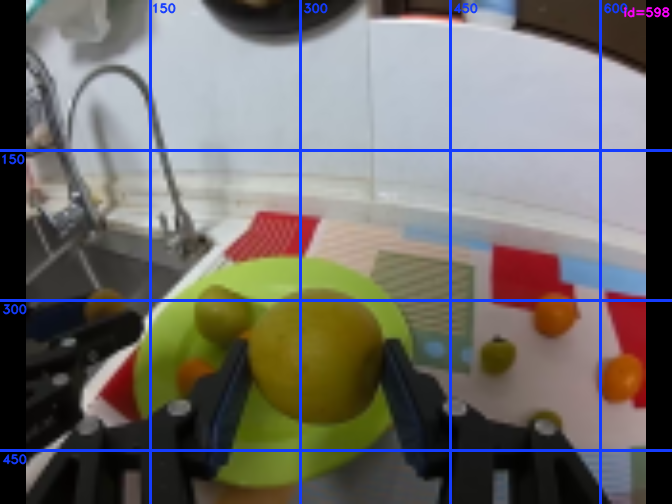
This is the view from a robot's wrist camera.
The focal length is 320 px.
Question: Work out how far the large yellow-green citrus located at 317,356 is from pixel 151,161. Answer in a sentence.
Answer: Between the large yellow-green citrus located at 317,356 and pixel 151,161, the distance is 51.1 cm.

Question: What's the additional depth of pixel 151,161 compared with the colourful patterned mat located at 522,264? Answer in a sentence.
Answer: The offset in depth of pixel 151,161 relative to the colourful patterned mat located at 522,264 is 15.3 cm.

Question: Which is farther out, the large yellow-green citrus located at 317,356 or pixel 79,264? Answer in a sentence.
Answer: Measured from the camera, the farther of the large yellow-green citrus located at 317,356 and pixel 79,264 is pixel 79,264.

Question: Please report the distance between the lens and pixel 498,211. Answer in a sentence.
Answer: The camera is separated from pixel 498,211 by 33.7 cm.

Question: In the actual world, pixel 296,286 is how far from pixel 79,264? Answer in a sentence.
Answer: The distance of pixel 296,286 from pixel 79,264 is about 40.3 cm.

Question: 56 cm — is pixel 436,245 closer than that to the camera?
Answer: Yep.

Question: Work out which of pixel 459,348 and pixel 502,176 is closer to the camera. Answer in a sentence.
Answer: Between pixel 459,348 and pixel 502,176, the lens is nearest to pixel 459,348.

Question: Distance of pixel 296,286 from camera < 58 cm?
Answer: Yep.

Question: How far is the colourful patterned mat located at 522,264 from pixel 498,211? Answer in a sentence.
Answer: The distance of the colourful patterned mat located at 522,264 from pixel 498,211 is about 6.6 cm.

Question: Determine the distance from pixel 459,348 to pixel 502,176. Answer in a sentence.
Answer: As the crow flies, pixel 459,348 to pixel 502,176 is 19.3 cm.

